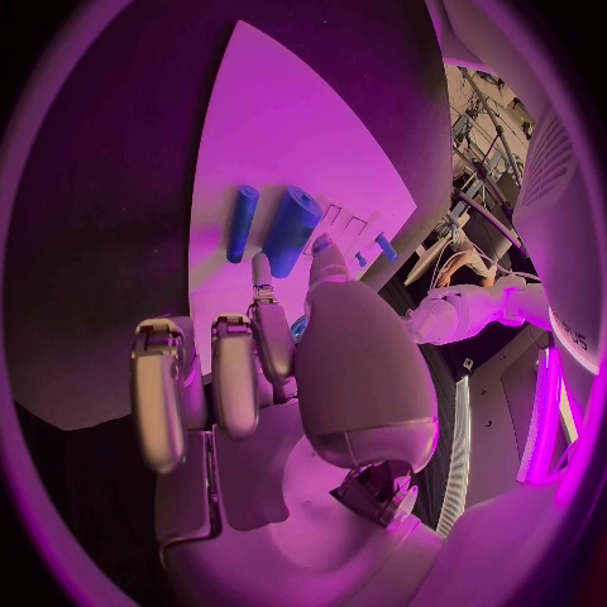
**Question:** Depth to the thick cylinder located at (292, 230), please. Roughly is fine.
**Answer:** Around 5 in.

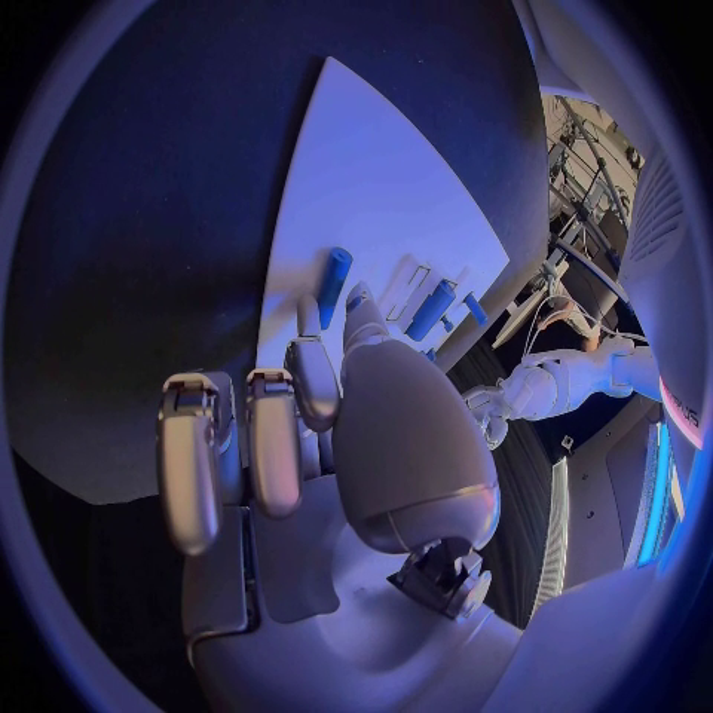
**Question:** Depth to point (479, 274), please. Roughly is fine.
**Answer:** Around 10 in.

